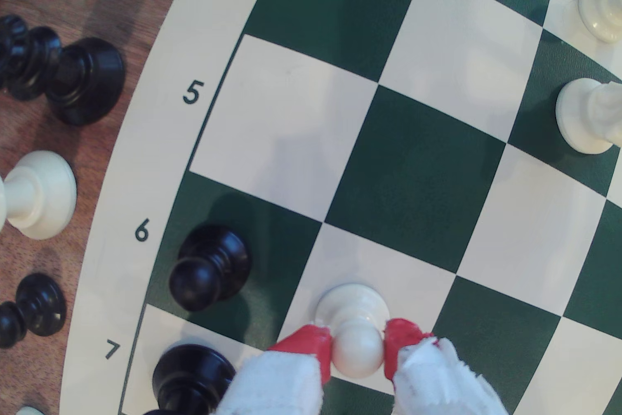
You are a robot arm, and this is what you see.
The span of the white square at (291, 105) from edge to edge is 36 mm.
